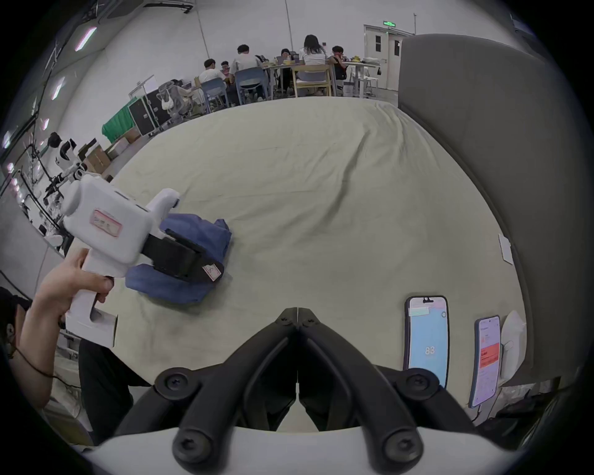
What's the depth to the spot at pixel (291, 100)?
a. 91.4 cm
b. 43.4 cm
a. 91.4 cm
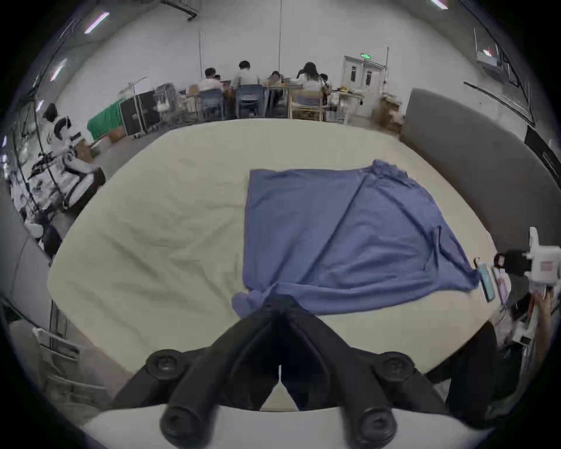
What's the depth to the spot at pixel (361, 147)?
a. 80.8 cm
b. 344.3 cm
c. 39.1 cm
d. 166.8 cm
a. 80.8 cm
